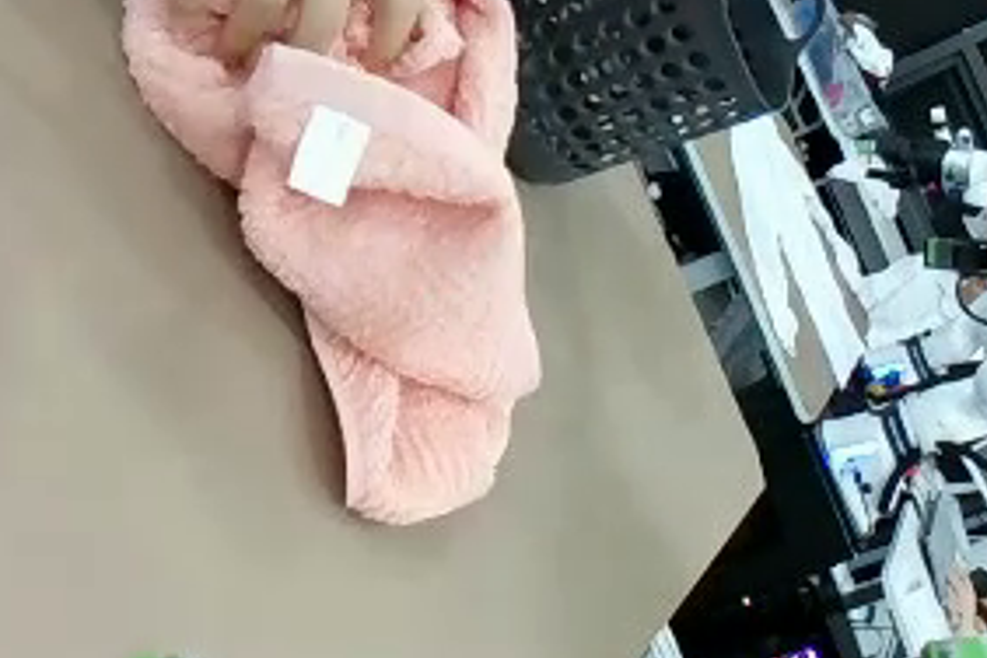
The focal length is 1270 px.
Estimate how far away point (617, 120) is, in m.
0.894
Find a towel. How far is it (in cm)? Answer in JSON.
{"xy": [404, 274], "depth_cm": 60.8}
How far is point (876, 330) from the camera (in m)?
3.217
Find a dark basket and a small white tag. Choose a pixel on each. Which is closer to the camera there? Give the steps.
Dark basket: pixel (652, 43), depth: about 83.7 cm
Small white tag: pixel (334, 141), depth: about 54.5 cm
Compare the depths: 54.5 < 83.7
Closer to the camera: small white tag
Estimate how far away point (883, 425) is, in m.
2.225
